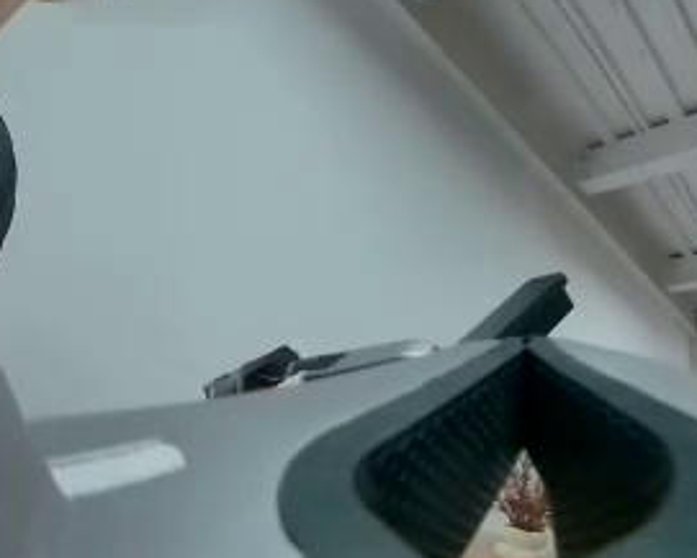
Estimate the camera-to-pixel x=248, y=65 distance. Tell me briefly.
About 1.43 m from the camera.

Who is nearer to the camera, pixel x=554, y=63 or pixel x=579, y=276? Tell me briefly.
Pixel x=554, y=63 is the nearer one.

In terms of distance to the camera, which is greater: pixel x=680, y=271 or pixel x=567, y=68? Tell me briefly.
It would be pixel x=680, y=271.

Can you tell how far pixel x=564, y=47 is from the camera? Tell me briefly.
1.65 m from the camera.

